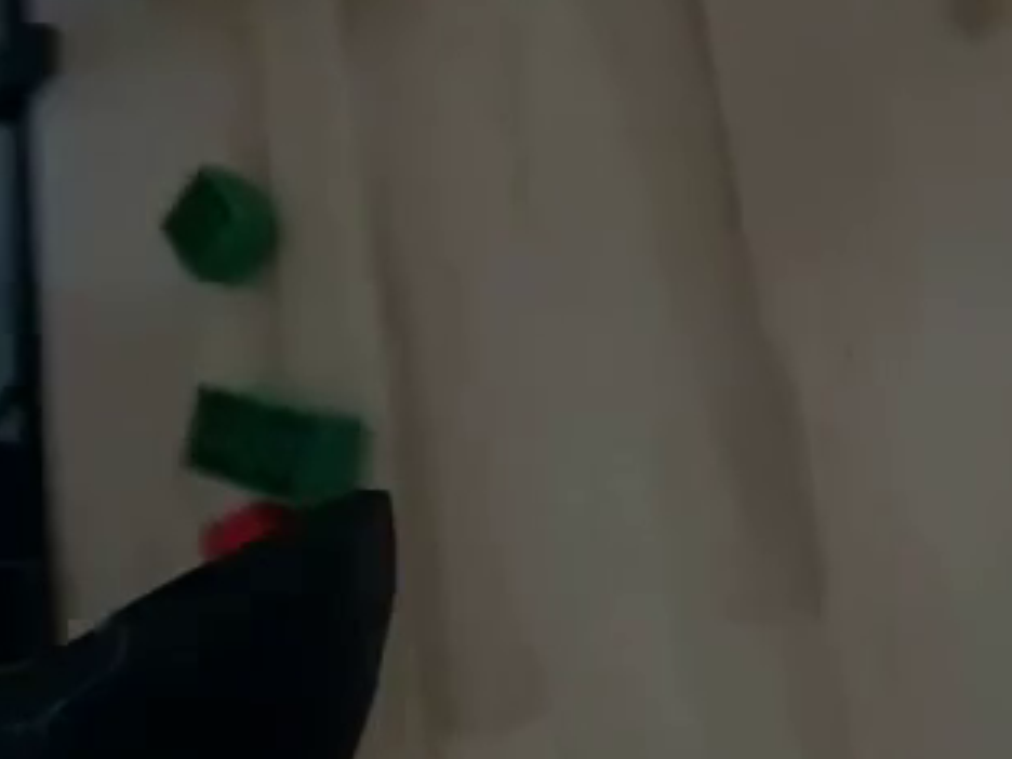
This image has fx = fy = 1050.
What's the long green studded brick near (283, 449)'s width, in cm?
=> 3.0
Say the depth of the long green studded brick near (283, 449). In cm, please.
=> 35.1
